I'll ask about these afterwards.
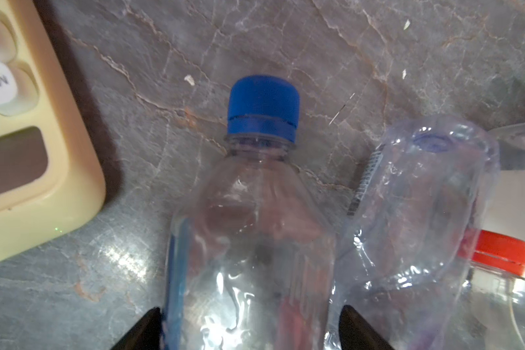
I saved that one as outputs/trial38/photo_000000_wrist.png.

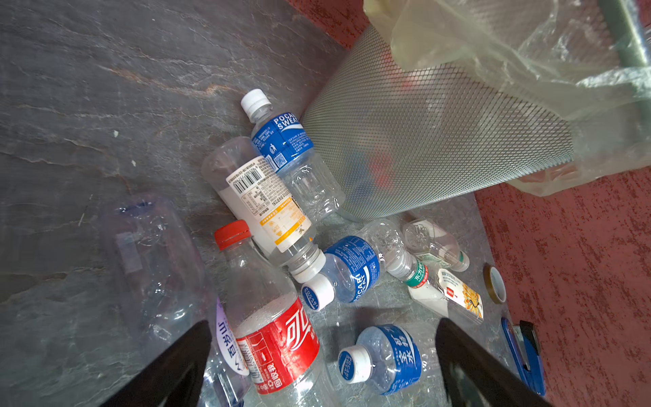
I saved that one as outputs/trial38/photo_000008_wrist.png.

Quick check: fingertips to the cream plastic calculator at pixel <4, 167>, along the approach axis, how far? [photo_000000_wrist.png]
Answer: 2.3 cm
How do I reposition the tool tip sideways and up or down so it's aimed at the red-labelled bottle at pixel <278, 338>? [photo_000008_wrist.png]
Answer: left: 3.3 cm and down: 8.2 cm
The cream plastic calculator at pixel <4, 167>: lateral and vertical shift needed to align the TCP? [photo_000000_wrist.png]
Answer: left: 9.7 cm and up: 5.6 cm
